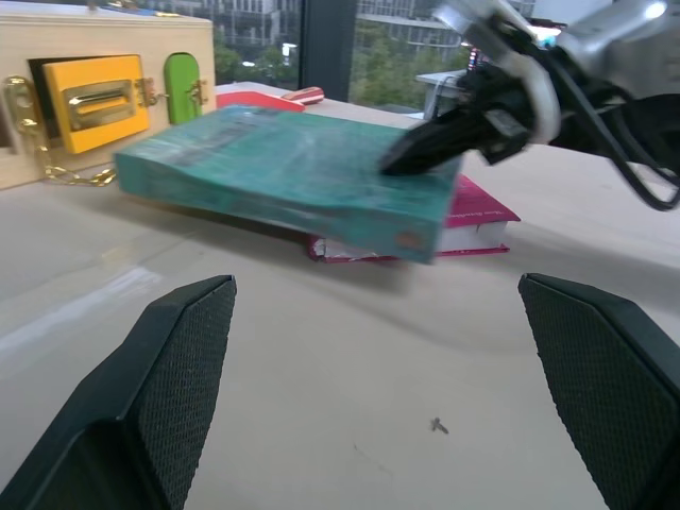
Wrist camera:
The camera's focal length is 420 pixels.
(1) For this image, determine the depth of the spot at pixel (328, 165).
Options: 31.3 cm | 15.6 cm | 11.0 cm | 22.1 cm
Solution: 31.3 cm
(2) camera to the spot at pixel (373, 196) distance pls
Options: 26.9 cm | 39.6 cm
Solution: 26.9 cm
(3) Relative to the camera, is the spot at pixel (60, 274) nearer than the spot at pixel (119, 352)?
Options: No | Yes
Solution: No
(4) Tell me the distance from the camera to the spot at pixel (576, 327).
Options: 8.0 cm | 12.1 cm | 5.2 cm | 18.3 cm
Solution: 8.0 cm
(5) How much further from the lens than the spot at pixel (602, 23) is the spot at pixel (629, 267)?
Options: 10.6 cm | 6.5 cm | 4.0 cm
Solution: 6.5 cm
